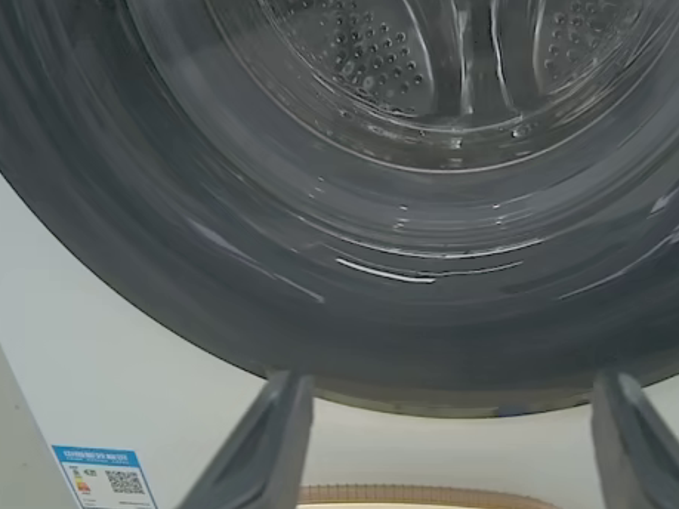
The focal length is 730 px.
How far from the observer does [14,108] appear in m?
0.38

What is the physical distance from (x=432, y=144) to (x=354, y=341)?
11.8cm

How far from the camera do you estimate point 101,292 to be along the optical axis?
45.8cm

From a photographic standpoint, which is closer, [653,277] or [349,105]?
[653,277]

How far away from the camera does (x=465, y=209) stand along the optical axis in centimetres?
40.7

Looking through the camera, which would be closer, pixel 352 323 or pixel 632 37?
pixel 632 37

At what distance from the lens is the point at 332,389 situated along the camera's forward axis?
1.385ft

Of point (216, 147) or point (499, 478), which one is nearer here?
point (216, 147)

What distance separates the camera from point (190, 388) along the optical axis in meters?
0.49

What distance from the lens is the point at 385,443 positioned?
18.96 inches

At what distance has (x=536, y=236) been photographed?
1.269ft

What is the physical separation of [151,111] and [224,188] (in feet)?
0.17

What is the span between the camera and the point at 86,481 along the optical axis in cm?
56.8

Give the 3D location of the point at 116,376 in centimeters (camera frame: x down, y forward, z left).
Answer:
(8.0, 49.7, 14.3)

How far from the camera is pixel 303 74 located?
1.317 ft

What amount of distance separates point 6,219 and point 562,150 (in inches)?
12.35

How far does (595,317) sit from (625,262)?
0.106ft

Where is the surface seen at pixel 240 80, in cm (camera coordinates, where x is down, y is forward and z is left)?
(-9.0, 39.7, 5.0)

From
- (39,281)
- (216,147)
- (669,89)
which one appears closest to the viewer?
(669,89)

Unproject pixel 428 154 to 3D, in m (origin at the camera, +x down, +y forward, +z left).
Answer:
(-0.055, 0.410, -0.050)

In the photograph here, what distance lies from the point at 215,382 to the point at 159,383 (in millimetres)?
38

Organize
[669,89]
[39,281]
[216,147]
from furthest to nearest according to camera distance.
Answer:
1. [39,281]
2. [216,147]
3. [669,89]

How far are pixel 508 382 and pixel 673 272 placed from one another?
10.7cm
